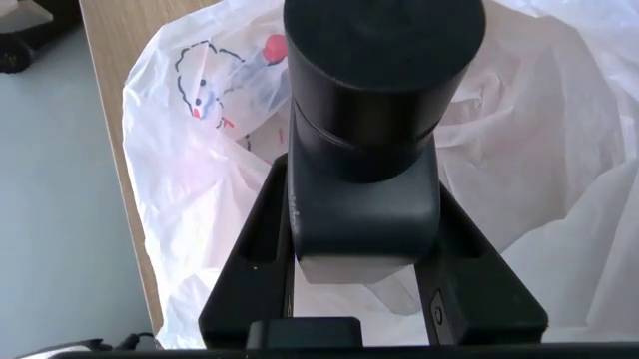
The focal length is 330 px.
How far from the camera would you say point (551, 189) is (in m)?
0.19

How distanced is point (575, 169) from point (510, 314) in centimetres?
16.9

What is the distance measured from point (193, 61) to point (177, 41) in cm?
1.3

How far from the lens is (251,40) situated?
0.21 m

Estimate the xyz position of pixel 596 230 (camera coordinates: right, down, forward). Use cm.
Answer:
(13.9, 2.6, 16.2)

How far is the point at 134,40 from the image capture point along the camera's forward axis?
0.29 meters

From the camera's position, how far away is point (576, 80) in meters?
0.19

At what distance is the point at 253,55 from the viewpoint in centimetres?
21.1

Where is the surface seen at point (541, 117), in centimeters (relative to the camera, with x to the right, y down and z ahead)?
(13.9, -3.9, 20.4)

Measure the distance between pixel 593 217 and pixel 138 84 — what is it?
0.813 feet

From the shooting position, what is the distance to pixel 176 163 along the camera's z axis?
15.8 centimetres

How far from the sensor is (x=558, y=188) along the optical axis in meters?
0.19

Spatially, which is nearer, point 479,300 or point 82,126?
point 479,300

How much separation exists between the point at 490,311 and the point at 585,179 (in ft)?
0.55

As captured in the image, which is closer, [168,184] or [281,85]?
[168,184]

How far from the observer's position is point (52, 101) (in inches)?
44.94

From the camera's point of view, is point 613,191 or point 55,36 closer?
point 613,191
